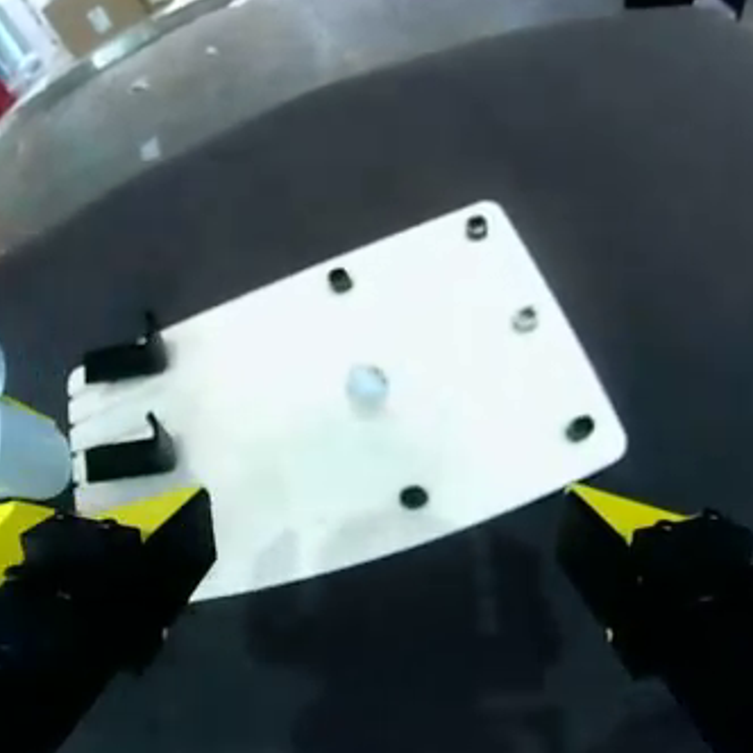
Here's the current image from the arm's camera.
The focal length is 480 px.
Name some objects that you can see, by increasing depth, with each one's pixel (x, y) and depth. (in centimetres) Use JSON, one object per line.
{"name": "black plastic bracket", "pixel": [150, 457], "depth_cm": 21.1}
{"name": "white plastic board", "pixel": [422, 384], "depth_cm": 22.8}
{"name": "black plastic bracket", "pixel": [148, 354], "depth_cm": 23.8}

